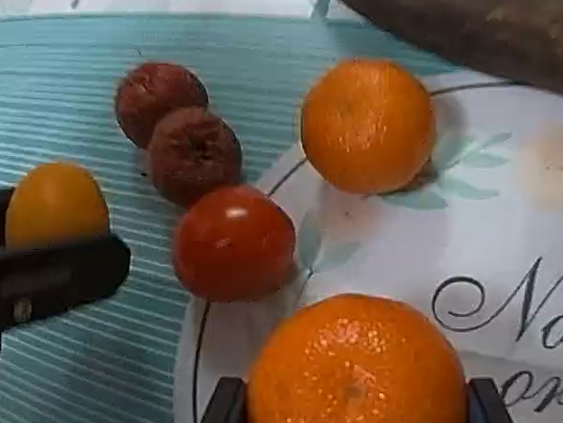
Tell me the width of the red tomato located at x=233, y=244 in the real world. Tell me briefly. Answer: It measures about 3.4 centimetres.
